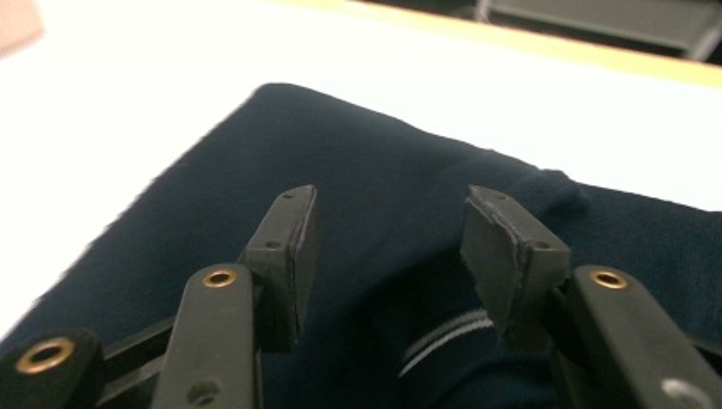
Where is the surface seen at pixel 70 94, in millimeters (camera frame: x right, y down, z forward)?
(-222, -84, 282)

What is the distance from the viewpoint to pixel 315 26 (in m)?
0.363

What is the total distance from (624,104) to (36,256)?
1.305ft

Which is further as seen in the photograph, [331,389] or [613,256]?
[613,256]

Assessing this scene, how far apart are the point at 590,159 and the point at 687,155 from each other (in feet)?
0.224

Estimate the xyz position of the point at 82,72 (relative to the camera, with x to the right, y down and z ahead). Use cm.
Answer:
(-22.8, -10.8, 30.2)

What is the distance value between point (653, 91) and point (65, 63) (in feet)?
1.598

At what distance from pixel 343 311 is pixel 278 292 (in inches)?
3.01

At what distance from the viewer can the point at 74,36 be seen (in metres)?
0.341

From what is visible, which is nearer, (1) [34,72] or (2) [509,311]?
(2) [509,311]

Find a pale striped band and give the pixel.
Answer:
(443, 336)

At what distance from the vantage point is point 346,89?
0.957 ft

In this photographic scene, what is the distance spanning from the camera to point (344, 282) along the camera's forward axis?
16.2 centimetres

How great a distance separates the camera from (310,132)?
0.725 feet

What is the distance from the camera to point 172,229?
0.176 m

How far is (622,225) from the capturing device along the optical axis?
0.181 metres

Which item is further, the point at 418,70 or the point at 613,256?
the point at 418,70

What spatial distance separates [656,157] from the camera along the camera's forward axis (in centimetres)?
24.7
